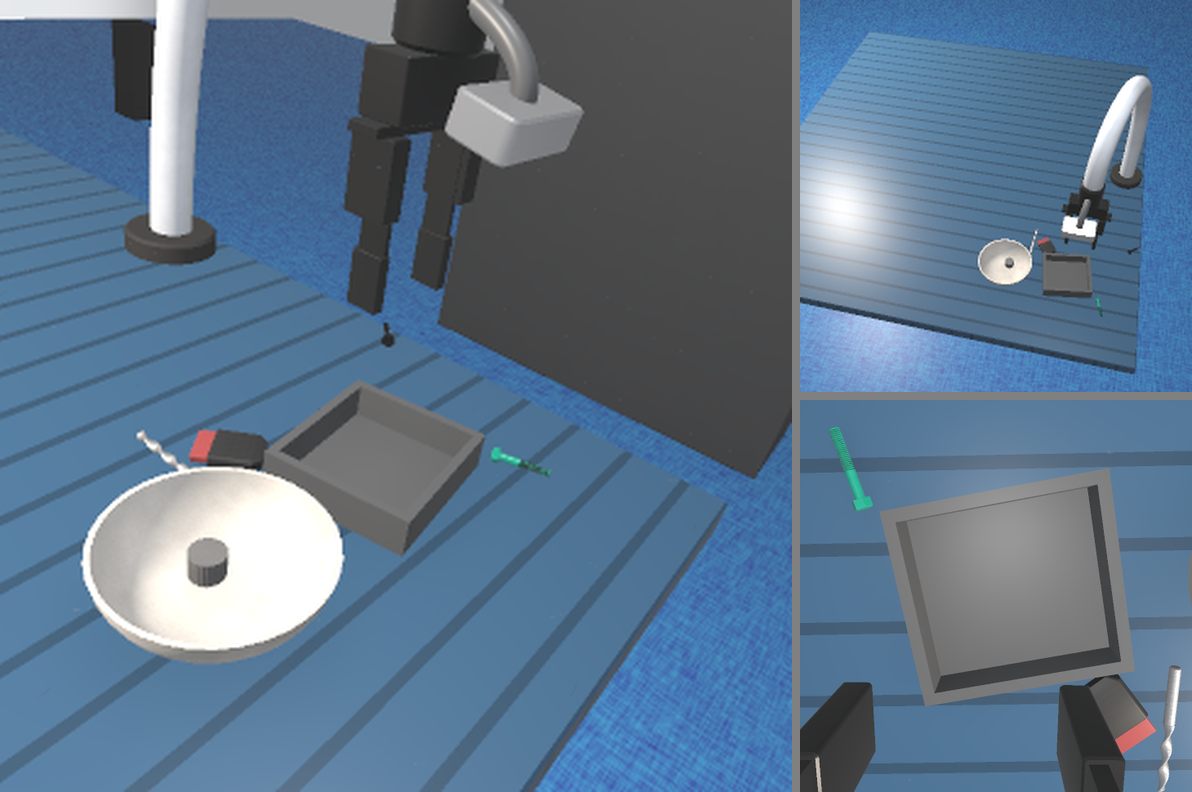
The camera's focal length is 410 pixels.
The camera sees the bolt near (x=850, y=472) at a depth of twenty-two centimetres.
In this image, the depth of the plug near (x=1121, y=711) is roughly twenty-four centimetres.
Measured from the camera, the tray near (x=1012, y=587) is twenty-four centimetres away.
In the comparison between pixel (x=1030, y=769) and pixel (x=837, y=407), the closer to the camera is pixel (x=837, y=407).
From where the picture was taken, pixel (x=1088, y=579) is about twenty-three centimetres away.
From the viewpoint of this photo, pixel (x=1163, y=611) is twenty-four centimetres away.
